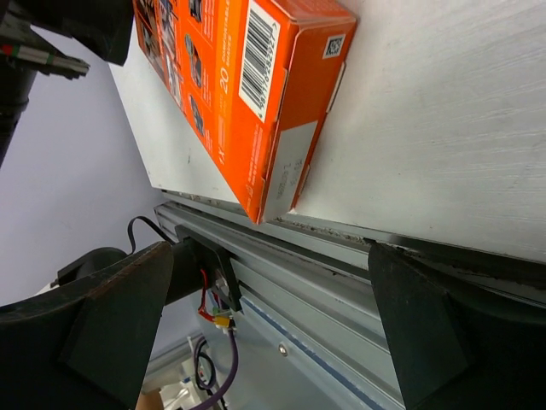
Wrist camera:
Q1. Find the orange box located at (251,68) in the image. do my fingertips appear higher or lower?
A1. Lower.

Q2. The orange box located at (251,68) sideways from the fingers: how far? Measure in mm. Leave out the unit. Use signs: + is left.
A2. 4

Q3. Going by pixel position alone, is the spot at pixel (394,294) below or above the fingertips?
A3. Below.

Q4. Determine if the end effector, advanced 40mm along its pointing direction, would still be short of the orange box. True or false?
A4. False.

